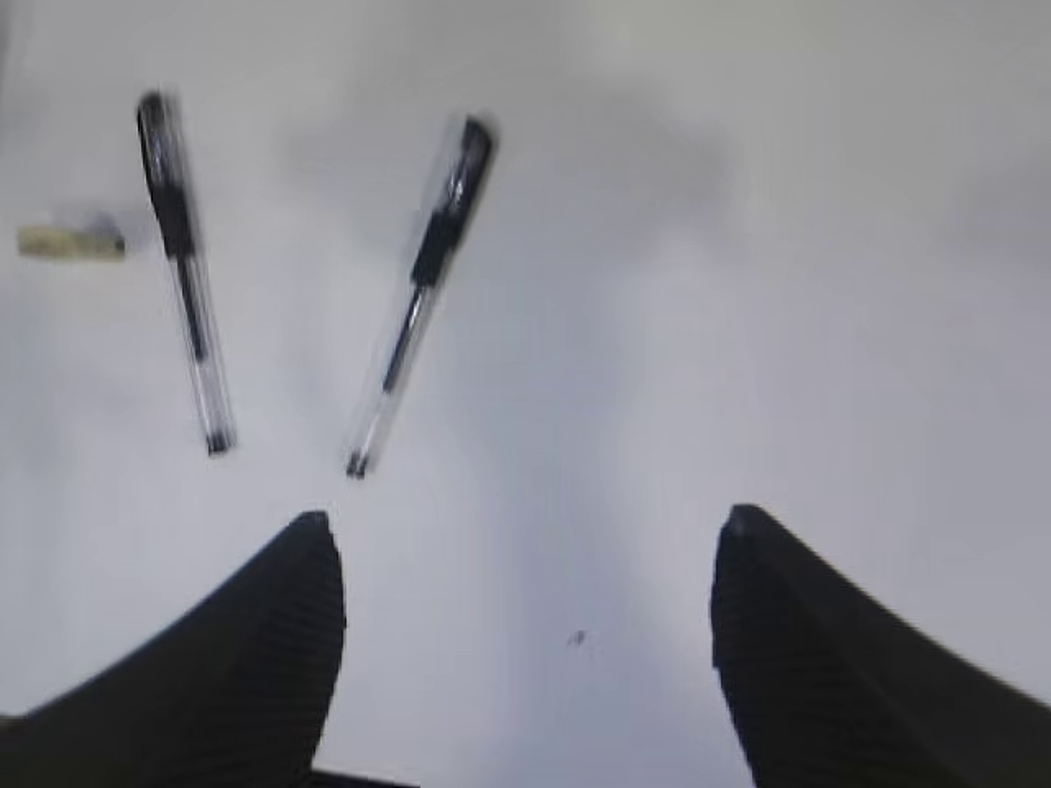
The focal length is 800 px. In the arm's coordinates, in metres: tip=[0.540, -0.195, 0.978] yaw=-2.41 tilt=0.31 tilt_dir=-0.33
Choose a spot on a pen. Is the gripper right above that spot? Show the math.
Pen: pixel (447, 225)
Where the gripper would land: (588, 354)
Gap right in the image ≈ -0.054 m
Gap up in the image ≈ 0.048 m
Image right, in the arm's axes = (cos(yaw), sin(yaw)) = (cos(-2.41), sin(-2.41)) = (-0.744, -0.668)
Image up, in the arm's axes = (-sin(yaw), cos(yaw)) = (0.668, -0.744)
Move = gap right · image right + gap up · image up = -0.054 · (-0.744, -0.668) + 0.048 · (0.668, -0.744) = (0.072, 0.000) m
Goal = tip + move = (0.540, -0.195) + (0.072, 0.000) = (0.612, -0.195) m
Distance to move = √(0.072² + 0.000²) = 0.072 m
Lined up (within 0.02 m)? 0.072 ≥ 0.02, so no
